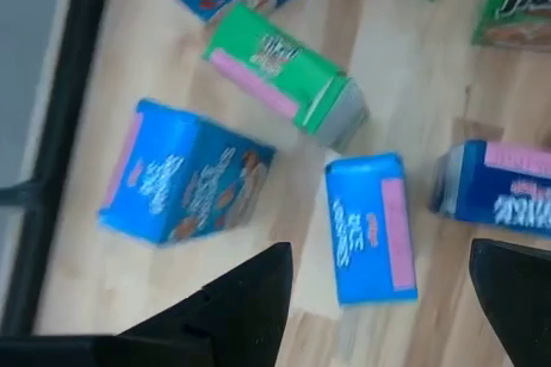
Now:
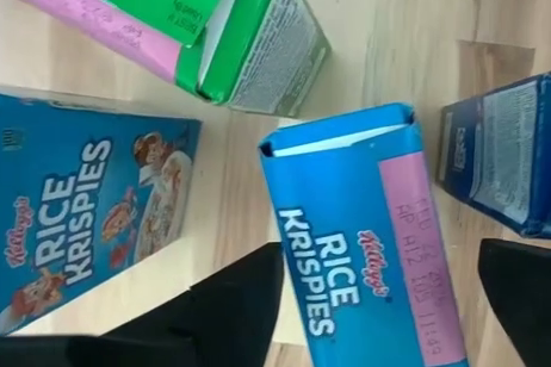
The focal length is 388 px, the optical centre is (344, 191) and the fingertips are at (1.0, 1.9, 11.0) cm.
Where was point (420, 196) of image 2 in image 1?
[400, 199]
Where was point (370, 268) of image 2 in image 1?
[371, 232]
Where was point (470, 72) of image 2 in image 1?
[459, 137]
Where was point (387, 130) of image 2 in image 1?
[387, 165]
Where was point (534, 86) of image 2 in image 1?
[464, 145]
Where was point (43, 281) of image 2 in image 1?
[190, 219]
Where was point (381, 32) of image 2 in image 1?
[402, 108]
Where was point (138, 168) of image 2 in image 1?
[241, 168]
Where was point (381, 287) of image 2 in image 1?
[375, 242]
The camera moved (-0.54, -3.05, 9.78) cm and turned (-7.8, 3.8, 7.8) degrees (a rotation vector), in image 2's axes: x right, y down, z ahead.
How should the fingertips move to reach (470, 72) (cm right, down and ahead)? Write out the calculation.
Same point in image 1: (459, 137)
Lens distortion: small
Without the rotation = (459, 137) rotated by (7.8, -3.8, -7.8) degrees = (423, 70)
Shift in x = 423 - 470 = -47 px
Pixels from centre = 423 - 344 = 79 px
Depth = (focal length × move right - pixels from centre × move ahead) / shift = (388 × (-0.54) - 79 × 9.78) / (-47) = (-209.52 - 772.62) / (-47) = -982.14 / (-47) = 20.9 cm
Right of the camera = (x - centre x) × depth / focal length = (470 - 344) × 20.9 / 388 = 6.8 cm
Down from the camera = (y - centre y) × depth / focal length = (72 - 191) × 20.9 / 388 = -6.4 cm
Offset = (right, down, depth) - fingertips = (6.8, -6.4, 20.9) - (1.0, 1.9, 11.0) = (5.8, -8.3, 9.9) cm
Would closing now pinch that exact spot? no
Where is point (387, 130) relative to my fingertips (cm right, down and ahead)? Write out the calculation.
Same point in image 1: (387, 165)
Lens distortion: small
Without the rotation = (387, 165) rotated by (7.8, -3.8, -7.8) degrees = (354, 108)
Shift in x = 354 - 387 = -33 px
Pixels from centre = 354 - 344 = 10 px
Depth = (focal length × move right - pixels from centre × move ahead) / shift = (388 × (-0.54) - 10 × 9.78) / (-33) = (-209.52 - 97.8) / (-33) = -307.32 / (-33) = 9.3 cm
Right of the camera = (x - centre x) × depth / focal length = (387 - 344) × 9.3 / 388 = 1.0 cm
Down from the camera = (y - centre y) × depth / focal length = (130 - 191) × 9.3 / 388 = -1.5 cm
Offset = (right, down, depth) - fingertips = (1.0, -1.5, 9.3) - (1.0, 1.9, 11.0) = (0.0, -3.4, -1.7) cm
Would closing now pinch that exact spot? no
